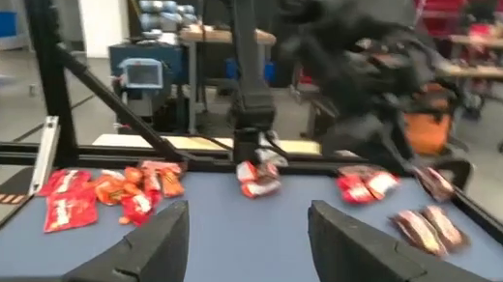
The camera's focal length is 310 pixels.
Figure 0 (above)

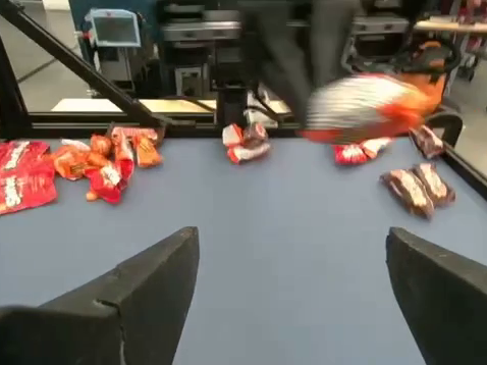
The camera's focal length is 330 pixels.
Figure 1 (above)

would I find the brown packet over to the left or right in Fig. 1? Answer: Right
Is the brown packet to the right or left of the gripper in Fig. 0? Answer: Right
